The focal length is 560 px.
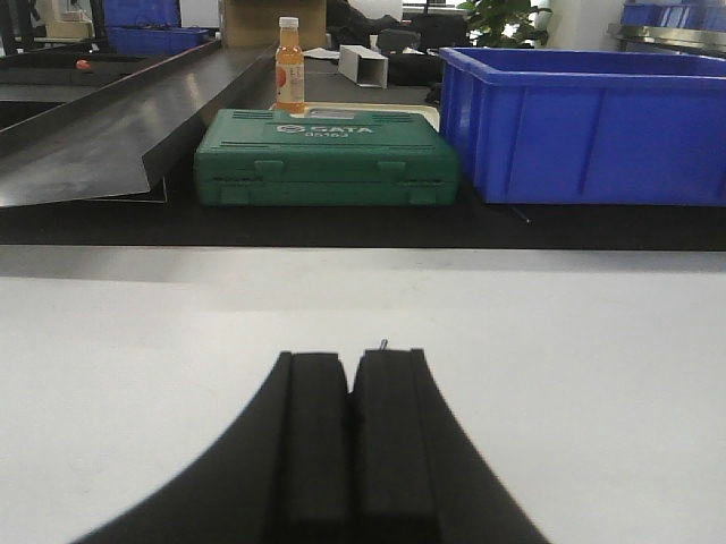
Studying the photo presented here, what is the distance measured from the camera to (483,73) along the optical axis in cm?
70.1

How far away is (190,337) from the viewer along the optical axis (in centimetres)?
52.0

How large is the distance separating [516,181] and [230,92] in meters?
0.64

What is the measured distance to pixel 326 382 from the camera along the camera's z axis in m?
0.10

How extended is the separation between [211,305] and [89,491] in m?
0.23

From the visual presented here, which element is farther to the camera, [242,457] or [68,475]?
[68,475]

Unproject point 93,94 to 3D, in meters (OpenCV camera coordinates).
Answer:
(-0.523, -0.308, 1.157)

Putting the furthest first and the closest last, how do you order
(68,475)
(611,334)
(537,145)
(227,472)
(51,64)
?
1. (51,64)
2. (537,145)
3. (611,334)
4. (68,475)
5. (227,472)

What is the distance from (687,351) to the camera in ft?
1.73

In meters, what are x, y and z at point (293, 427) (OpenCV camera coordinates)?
(-0.009, 0.030, 0.091)

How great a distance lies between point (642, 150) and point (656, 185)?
2.26 inches

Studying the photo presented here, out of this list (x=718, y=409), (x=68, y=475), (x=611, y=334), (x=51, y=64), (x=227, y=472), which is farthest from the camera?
(x=51, y=64)

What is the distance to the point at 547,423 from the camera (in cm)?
43.3

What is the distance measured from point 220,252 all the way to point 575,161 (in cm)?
47.2

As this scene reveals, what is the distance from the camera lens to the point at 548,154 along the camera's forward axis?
0.73 m

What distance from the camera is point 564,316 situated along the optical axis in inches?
22.88

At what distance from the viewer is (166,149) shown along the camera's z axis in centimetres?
67.9

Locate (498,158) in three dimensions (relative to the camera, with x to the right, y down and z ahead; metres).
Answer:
(0.194, -0.113, 0.733)

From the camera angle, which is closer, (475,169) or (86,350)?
(86,350)

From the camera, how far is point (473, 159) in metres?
0.79

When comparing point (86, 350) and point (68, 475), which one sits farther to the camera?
point (86, 350)

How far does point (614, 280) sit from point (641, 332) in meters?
0.11

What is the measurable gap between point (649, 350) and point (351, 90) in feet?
4.11
